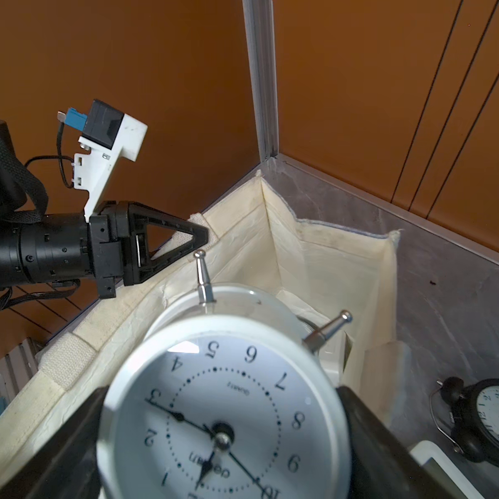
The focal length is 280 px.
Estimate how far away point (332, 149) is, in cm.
65.2
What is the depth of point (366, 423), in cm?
7.5
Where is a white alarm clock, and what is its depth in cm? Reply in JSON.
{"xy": [223, 420], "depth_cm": 8.2}
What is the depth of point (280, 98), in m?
0.68
